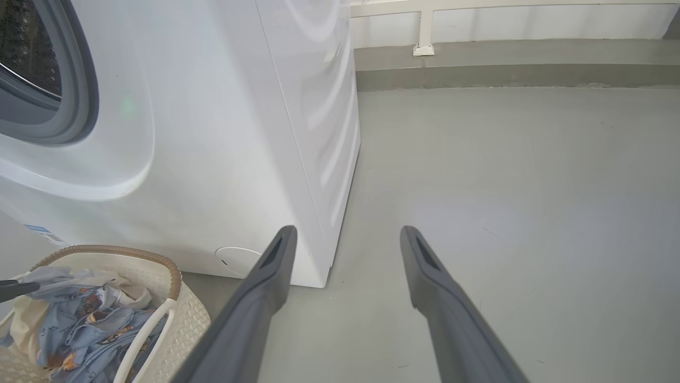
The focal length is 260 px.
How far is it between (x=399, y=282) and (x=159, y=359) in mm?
332

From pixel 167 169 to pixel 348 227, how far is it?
1.082 feet

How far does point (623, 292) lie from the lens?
35.5cm

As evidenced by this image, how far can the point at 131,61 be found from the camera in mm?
194

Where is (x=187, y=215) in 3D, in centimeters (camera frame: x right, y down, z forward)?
(-18.7, 3.0, 32.2)

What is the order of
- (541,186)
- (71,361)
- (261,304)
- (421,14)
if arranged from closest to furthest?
(261,304) < (71,361) < (541,186) < (421,14)

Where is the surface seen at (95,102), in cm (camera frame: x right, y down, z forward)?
(-23.4, -8.5, 24.2)

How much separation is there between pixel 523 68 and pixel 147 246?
1020 mm

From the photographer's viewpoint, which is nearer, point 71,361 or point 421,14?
point 71,361

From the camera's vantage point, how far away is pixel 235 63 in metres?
0.172

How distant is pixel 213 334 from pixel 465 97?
895 millimetres

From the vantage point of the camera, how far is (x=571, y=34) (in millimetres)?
831

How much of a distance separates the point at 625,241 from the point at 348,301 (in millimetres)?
465

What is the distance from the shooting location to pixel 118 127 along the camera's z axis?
0.258 m

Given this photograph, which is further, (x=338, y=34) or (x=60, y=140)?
(x=338, y=34)

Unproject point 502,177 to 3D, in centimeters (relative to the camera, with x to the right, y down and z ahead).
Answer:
(34.5, -2.9, 54.7)

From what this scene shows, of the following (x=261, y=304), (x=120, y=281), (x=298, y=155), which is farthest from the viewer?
(x=120, y=281)

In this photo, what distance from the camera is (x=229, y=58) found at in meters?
0.168

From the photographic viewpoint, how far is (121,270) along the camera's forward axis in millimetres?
408

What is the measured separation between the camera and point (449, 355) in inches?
2.44

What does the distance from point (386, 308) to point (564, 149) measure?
0.546 meters

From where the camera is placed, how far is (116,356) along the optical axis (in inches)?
13.49

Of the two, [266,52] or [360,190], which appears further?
[360,190]
